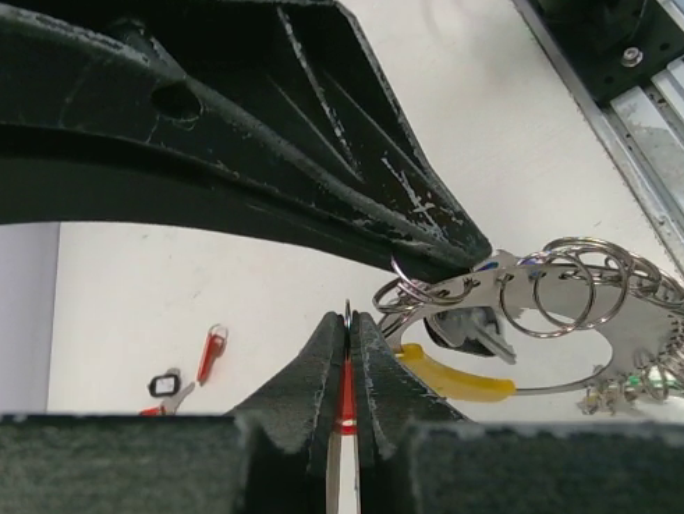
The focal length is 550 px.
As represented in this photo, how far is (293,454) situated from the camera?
4.3cm

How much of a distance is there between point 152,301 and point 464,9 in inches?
18.11

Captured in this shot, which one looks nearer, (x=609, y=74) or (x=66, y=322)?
(x=609, y=74)

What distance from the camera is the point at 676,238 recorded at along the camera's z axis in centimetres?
33.7

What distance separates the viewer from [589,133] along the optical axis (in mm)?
393

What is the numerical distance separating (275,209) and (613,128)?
343 mm

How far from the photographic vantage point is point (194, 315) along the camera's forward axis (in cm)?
58.6

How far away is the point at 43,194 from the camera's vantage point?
117 millimetres

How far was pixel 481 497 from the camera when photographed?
31 mm

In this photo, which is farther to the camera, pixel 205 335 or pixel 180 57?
pixel 205 335

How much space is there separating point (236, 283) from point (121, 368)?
19.1 cm

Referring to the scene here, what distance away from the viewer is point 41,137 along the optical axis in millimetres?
110

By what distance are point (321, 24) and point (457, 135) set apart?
33.3 centimetres

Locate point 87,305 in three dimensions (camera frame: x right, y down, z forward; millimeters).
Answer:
(-337, 64, 726)

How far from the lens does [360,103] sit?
0.147 metres

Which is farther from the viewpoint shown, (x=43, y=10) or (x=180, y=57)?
(x=180, y=57)

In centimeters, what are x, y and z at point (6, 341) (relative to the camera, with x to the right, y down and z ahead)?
(-44.5, 11.3, 72.5)

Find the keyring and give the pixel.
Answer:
[637,333]
